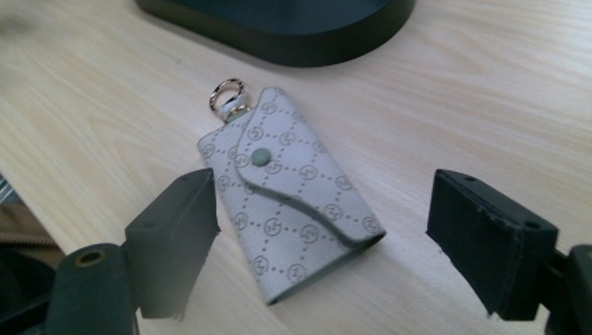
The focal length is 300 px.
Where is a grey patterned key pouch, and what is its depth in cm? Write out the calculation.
Pixel: (305, 221)
Opposite edges: (227, 205), (324, 148)
Span in pixels = sqrt((324 - 227)^2 + (205 - 148)^2) = 113 px
Real span ≈ 5.9 cm
Distance from the camera = focal length * real span / span in pixels = 300 * 5.9 / 113 = 15.7 cm
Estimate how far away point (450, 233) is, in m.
0.087
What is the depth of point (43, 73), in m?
0.278
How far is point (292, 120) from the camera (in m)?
0.170
